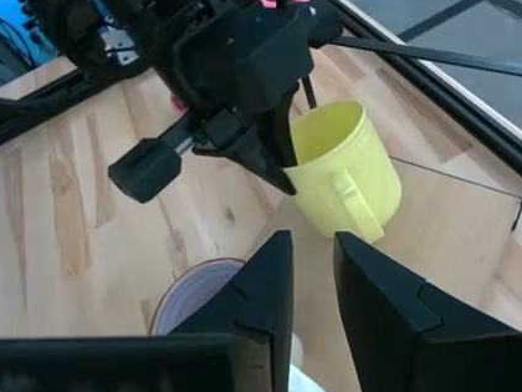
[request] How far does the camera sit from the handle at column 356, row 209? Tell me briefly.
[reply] Somewhere near 0.296 m.
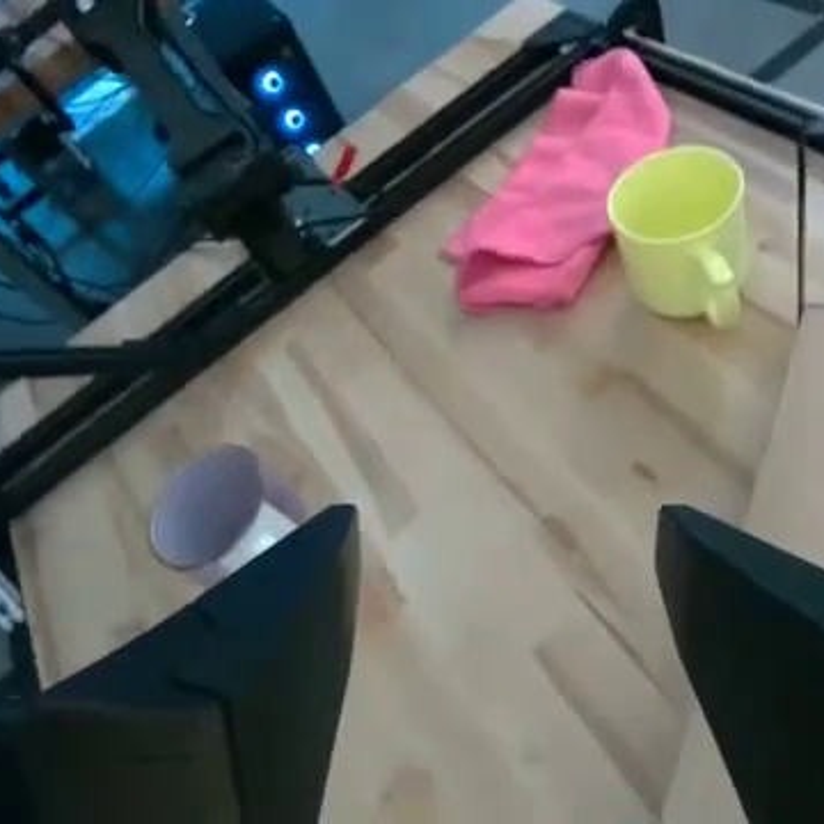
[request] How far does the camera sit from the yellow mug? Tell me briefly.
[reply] Somewhere near 0.512 m.
